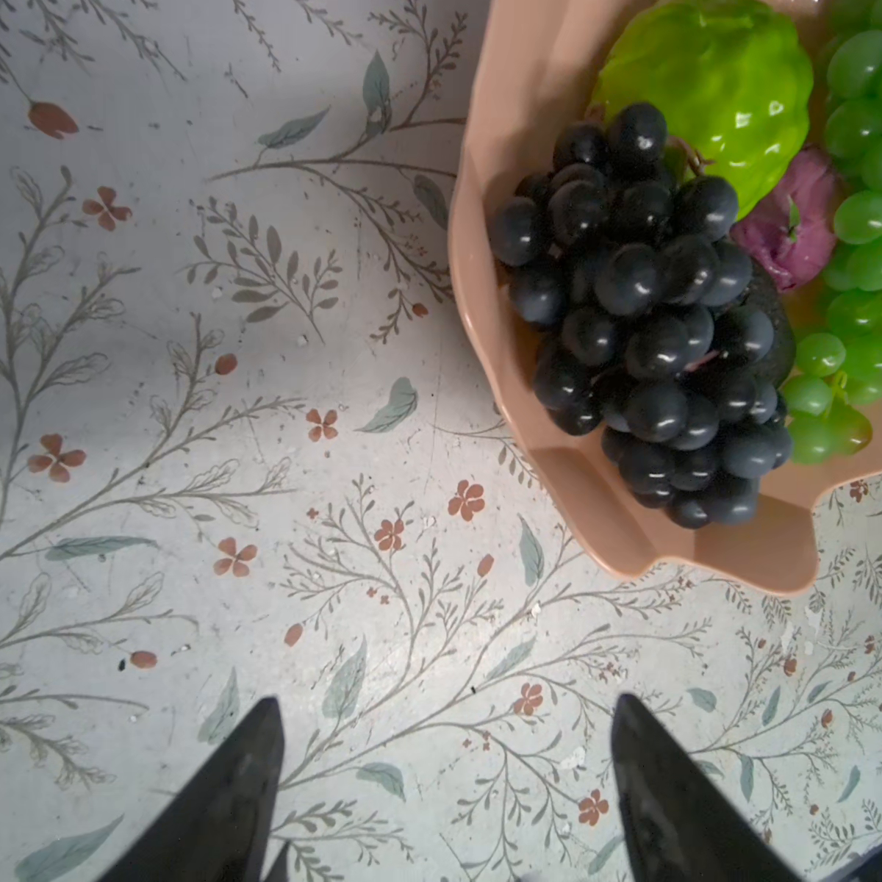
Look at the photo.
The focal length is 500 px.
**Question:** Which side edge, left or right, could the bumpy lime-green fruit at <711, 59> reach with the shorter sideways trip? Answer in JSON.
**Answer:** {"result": "right"}

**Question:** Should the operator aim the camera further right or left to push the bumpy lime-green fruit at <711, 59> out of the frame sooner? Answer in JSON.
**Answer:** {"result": "left"}

